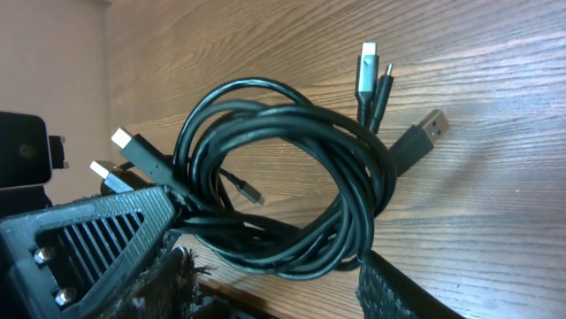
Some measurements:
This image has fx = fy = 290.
**Question:** Based on this photo, what's the distance between pixel (549, 128) and pixel (90, 281) (cm)?
**Answer:** 36.1 centimetres

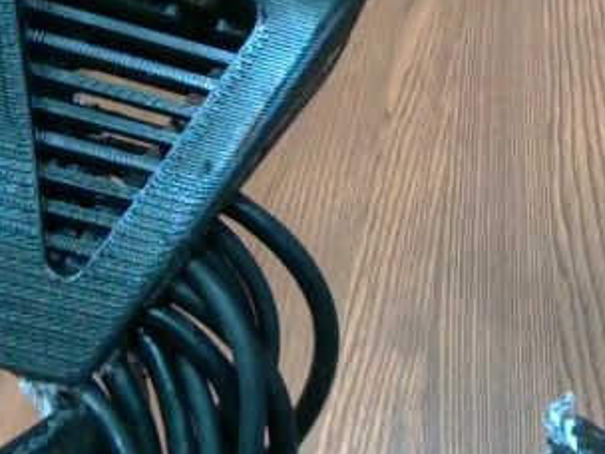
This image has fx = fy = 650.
**Question:** Based on this photo, what's the distance between pixel (28, 36) and pixel (540, 114) (cm)?
**Answer:** 54.3 centimetres

